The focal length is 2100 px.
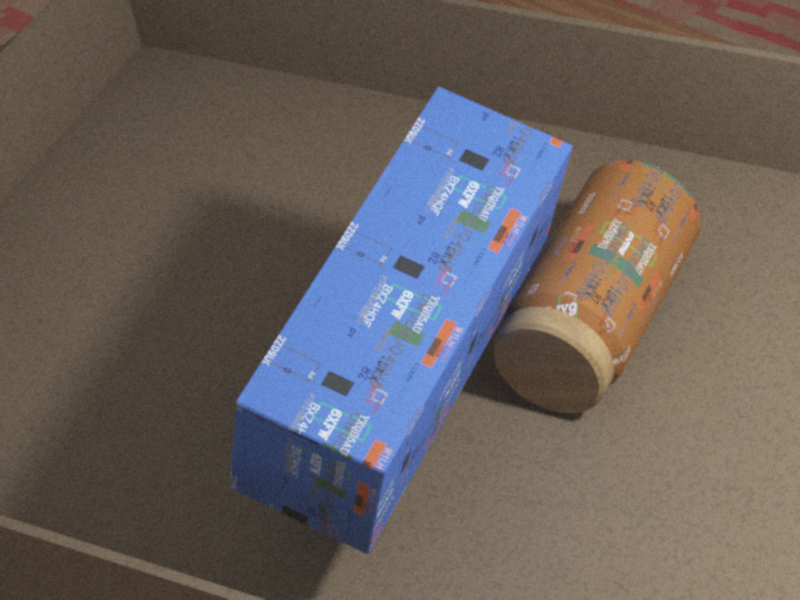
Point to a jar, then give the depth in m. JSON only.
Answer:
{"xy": [596, 286], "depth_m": 0.964}

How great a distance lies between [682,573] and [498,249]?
0.16m

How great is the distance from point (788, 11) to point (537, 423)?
1.45m

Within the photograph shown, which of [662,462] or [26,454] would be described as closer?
[662,462]

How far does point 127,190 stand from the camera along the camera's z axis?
115.8 centimetres

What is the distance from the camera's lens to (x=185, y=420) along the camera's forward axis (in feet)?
3.35

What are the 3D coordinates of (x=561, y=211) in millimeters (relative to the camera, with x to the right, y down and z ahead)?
(84, -46, 1094)

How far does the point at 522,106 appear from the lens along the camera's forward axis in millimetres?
1148

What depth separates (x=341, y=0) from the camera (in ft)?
3.79

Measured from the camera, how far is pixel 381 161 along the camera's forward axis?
114.5 centimetres

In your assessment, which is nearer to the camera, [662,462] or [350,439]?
[350,439]

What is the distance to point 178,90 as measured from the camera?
121.9 cm

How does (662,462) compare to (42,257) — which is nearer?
(662,462)

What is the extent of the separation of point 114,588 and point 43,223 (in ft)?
1.06

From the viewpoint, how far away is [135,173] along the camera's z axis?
1168mm

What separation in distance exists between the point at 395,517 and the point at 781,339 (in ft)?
0.68

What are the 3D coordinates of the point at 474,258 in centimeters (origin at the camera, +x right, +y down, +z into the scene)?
(3.2, -1.8, 90.9)

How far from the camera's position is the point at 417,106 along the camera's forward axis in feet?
3.86
